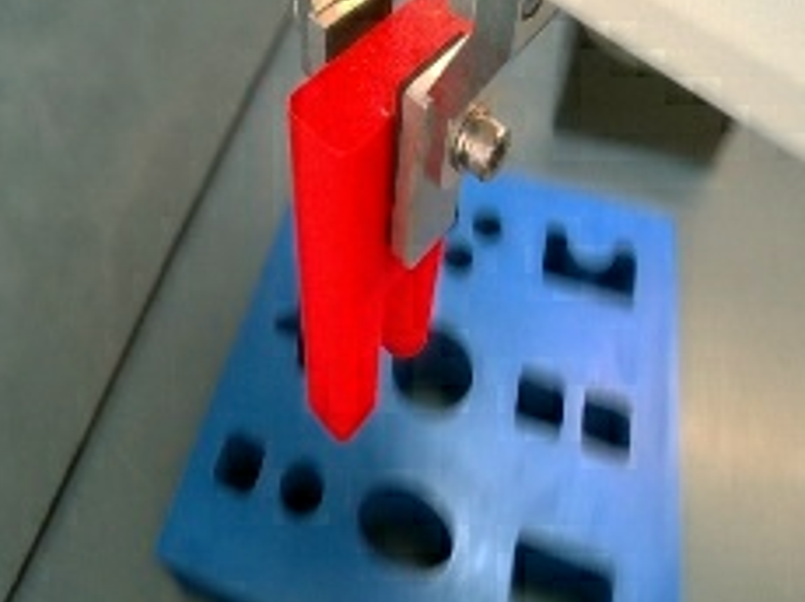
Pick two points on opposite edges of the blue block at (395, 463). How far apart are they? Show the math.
Actual size: about 23.4 cm
Opposite edges: (190, 463), (673, 463)
Size in the image = 673 - 190 = 483 px
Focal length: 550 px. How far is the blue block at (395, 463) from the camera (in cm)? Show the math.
Distance = focal length * actual size / size in the image = 550 * 23.4 / 483 = 26.6 cm
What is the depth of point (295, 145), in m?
0.123
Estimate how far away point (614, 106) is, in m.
0.405
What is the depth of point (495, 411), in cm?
27.6
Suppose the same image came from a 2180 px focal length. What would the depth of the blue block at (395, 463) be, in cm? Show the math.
Distance = focal length * actual size / size in the image = 2180 * 23.4 / 483 = 105.6 cm
